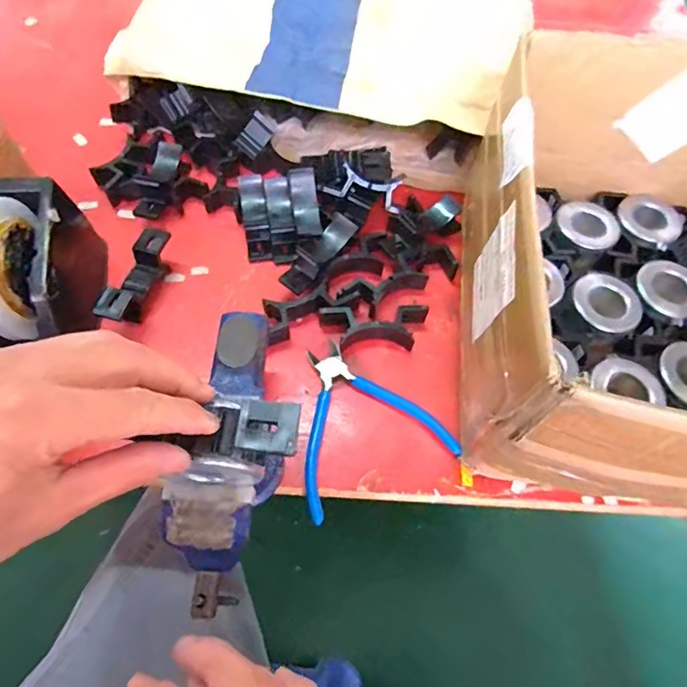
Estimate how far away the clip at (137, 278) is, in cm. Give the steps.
Opposite edges: (165, 230), (114, 320)
Actual span parallel to the image plane ~ 9.7 cm
Apparent span = sqrt((165 - 114)**2 + (320 - 230)**2) = 103 px
Focal length ~ 470 px
Distance from the camera = focal length * actual span / apparent span = 470 * 9.7 / 103 = 44.3 cm
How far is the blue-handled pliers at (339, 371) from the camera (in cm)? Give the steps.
Opposite edges: (315, 357), (315, 525)
Actual span parallel to the image plane ~ 14.3 cm
Apparent span = 525 - 357 = 168 px
Distance from the camera = focal length * actual span / apparent span = 470 * 14.3 / 168 = 40.0 cm
